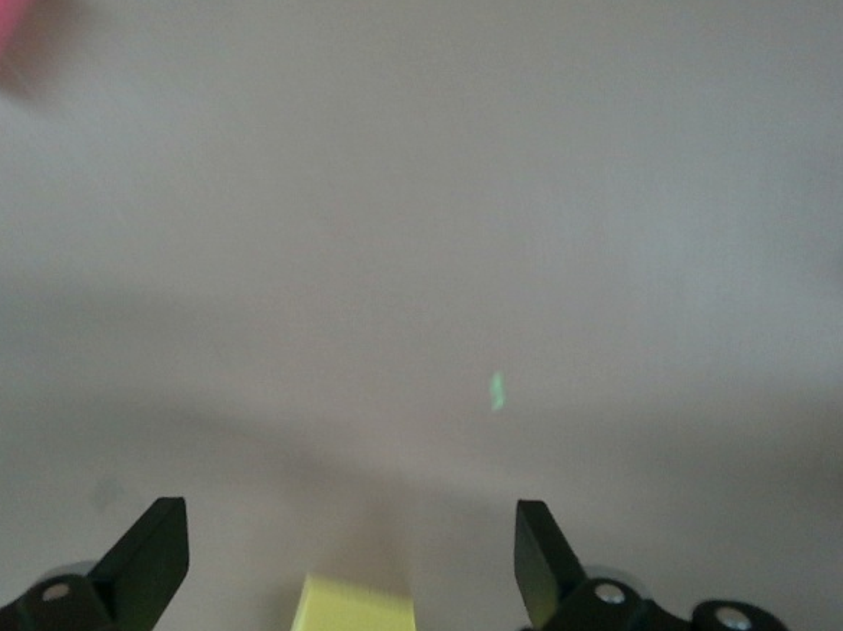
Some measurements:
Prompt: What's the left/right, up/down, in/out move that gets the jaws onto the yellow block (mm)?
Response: 8 mm to the left, 100 mm down, 107 mm forward.

